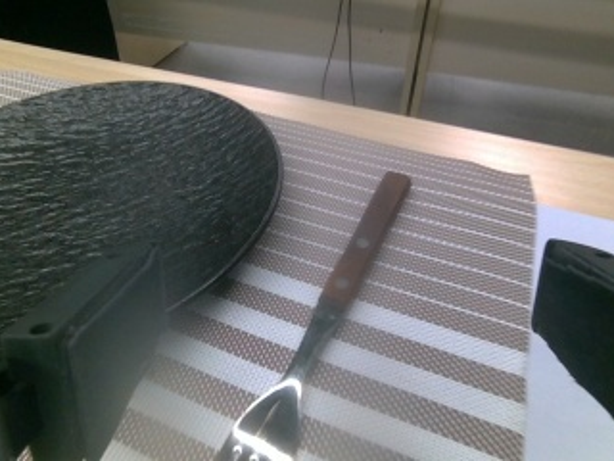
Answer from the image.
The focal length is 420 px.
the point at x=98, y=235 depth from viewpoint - 20.4 centimetres
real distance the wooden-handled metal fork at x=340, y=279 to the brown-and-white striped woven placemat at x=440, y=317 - 4.6 centimetres
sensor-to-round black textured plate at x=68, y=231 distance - 20.6 centimetres
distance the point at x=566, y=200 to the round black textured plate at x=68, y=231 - 28.0 centimetres
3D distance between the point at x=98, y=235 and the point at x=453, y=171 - 20.3 centimetres
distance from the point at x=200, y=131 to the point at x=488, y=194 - 17.6 centimetres
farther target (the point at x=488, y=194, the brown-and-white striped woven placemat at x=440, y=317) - The point at x=488, y=194
